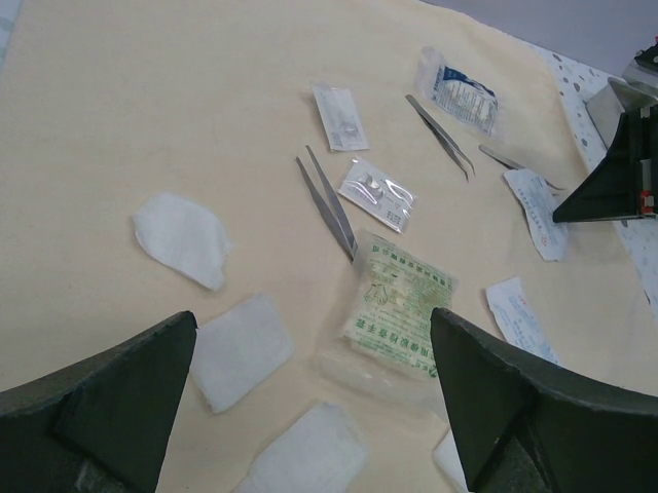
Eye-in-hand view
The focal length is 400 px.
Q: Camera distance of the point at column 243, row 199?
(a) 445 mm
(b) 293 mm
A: b
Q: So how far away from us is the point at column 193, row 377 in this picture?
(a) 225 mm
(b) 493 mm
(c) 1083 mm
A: a
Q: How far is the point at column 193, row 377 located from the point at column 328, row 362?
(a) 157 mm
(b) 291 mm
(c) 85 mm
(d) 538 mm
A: c
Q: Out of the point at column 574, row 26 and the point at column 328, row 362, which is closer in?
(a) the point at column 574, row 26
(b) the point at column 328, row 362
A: b
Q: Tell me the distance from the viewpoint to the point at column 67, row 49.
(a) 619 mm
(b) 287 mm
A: b
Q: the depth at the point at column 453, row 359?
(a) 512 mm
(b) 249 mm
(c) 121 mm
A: c
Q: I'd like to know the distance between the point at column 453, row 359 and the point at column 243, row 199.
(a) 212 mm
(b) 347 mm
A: a
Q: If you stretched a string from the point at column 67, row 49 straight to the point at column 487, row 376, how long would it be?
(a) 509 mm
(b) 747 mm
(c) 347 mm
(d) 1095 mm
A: c
